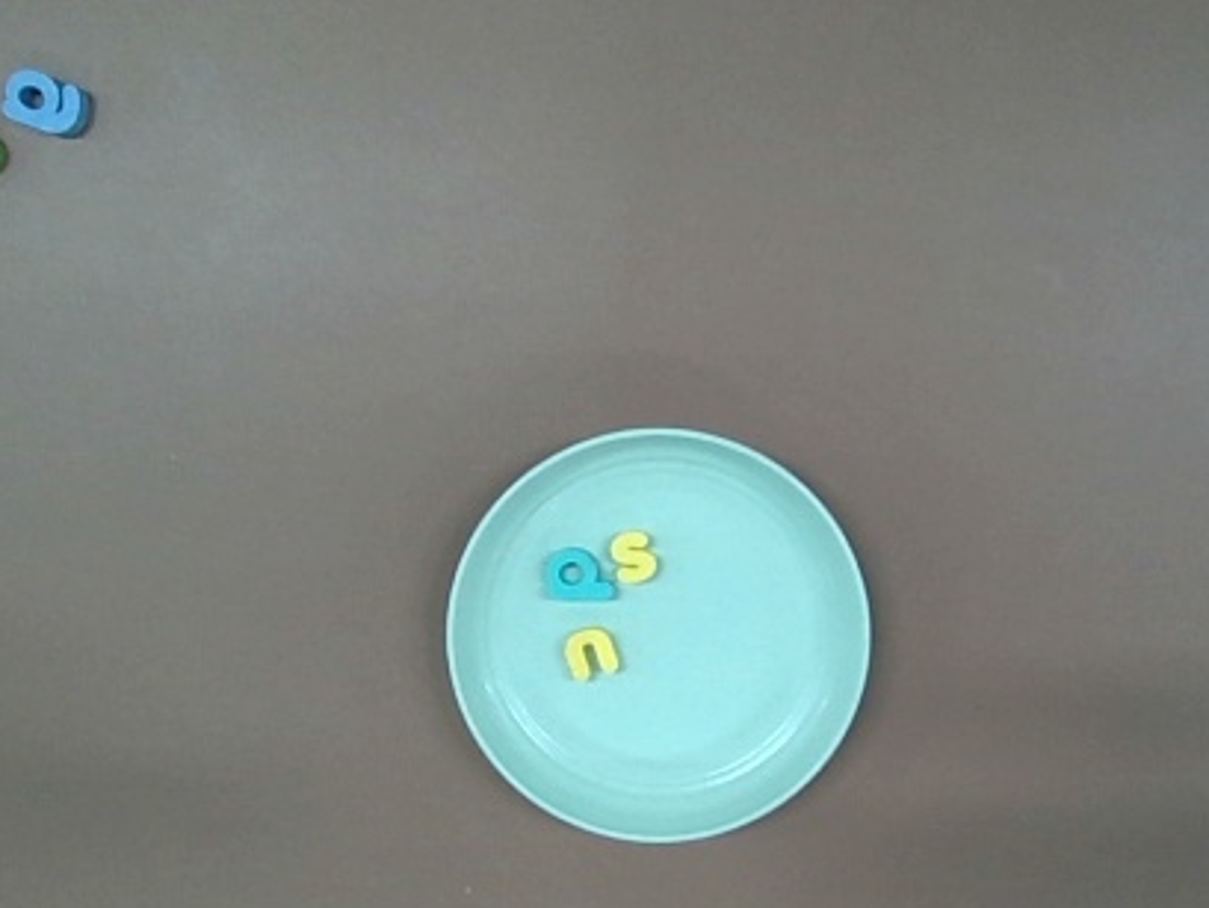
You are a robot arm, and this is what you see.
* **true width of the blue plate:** 19.7 cm.
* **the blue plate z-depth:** 56.4 cm.
